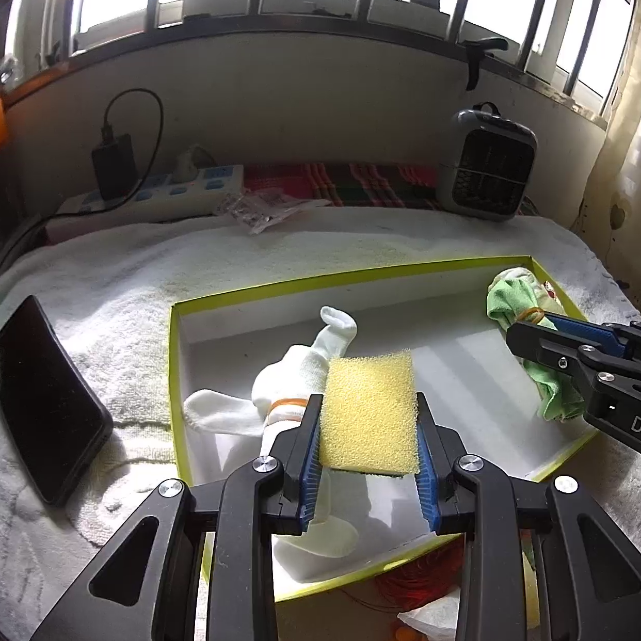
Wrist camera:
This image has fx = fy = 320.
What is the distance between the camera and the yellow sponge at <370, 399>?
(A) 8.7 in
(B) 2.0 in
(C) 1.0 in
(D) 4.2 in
(D)
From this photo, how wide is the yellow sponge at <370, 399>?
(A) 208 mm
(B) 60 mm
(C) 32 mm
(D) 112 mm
(C)
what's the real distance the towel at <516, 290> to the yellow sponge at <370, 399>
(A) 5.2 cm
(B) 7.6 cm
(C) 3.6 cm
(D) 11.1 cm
(D)
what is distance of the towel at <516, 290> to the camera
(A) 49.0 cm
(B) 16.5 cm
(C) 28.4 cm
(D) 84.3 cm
(B)
